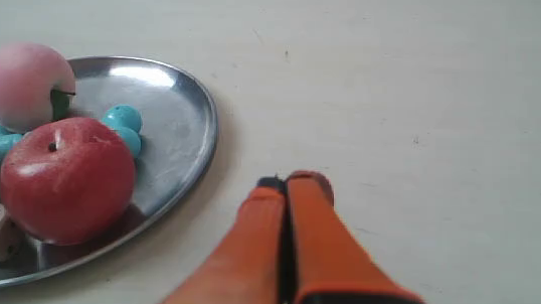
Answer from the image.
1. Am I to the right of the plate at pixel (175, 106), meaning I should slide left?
yes
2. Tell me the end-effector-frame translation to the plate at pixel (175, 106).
left by 10.3 centimeters / down by 11.3 centimeters / forward by 33.0 centimeters
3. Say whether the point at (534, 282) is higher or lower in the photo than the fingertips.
lower
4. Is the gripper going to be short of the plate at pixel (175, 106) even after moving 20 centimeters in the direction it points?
yes
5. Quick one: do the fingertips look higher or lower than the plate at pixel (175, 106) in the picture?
lower
